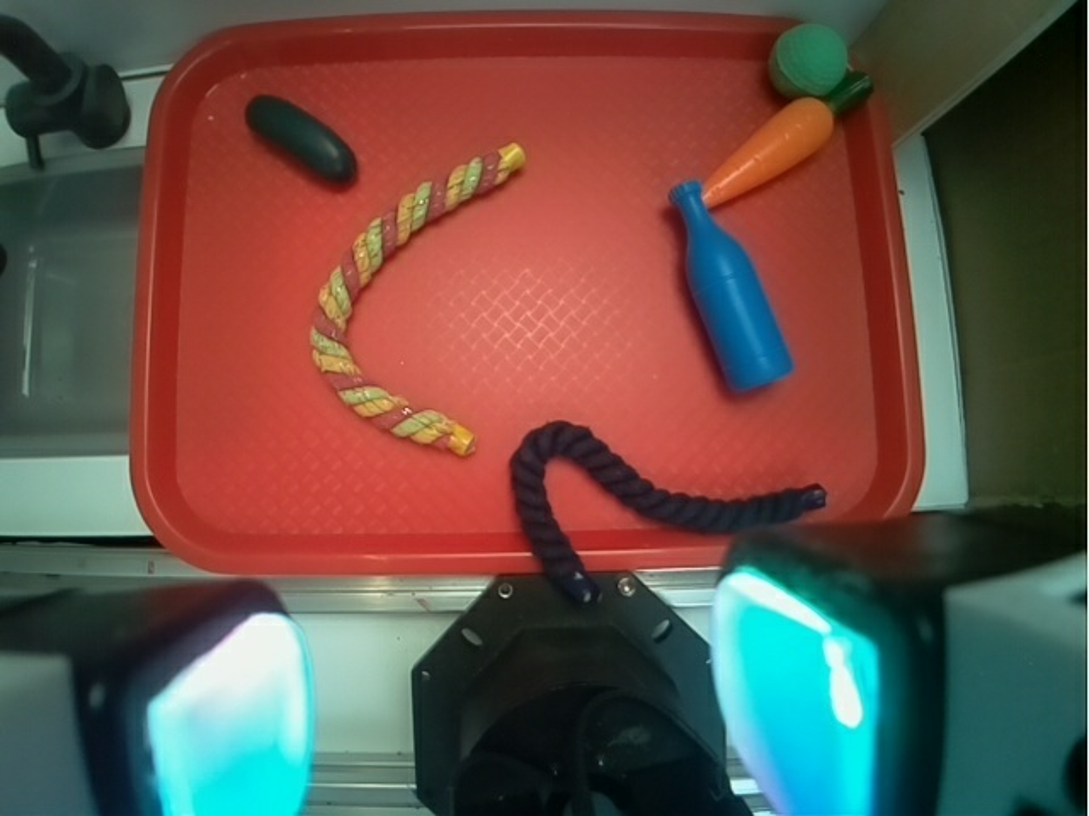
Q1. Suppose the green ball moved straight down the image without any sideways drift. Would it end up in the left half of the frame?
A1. no

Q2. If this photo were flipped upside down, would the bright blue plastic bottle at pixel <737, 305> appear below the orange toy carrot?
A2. no

